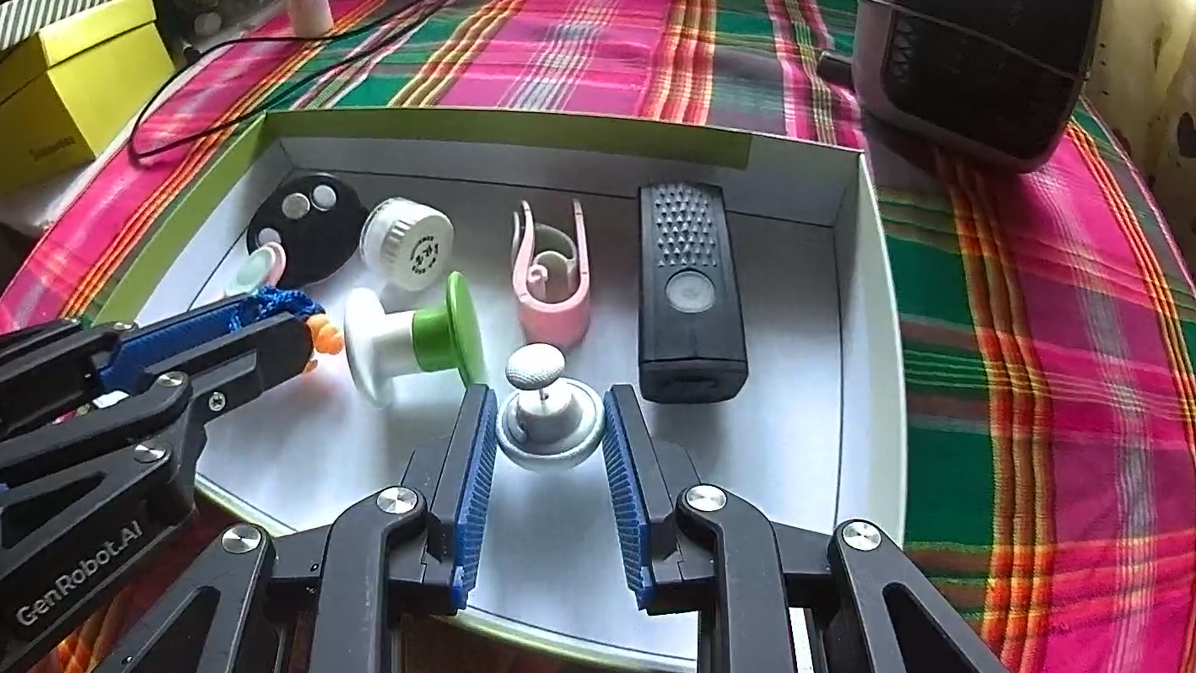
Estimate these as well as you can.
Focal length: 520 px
Can you tell how far the black disc is from the camera (cm)? 17.0
Can you tell how far the white round cap is from the camera (cm)? 15.3
Can you tell how far the pink clip is from the camera (cm)? 15.0
Can you tell how far the shallow white tray is from the camera (cm)? 11.6
Can you tell how far the black remote is from the camera (cm)? 13.1
Straight-line distance, the black disc seen at (x=308, y=223) to the black remote seen at (x=687, y=287) (cm)? 12.8
Is the breadth of the white round cap smaller than 5.5 cm? (yes/no) yes
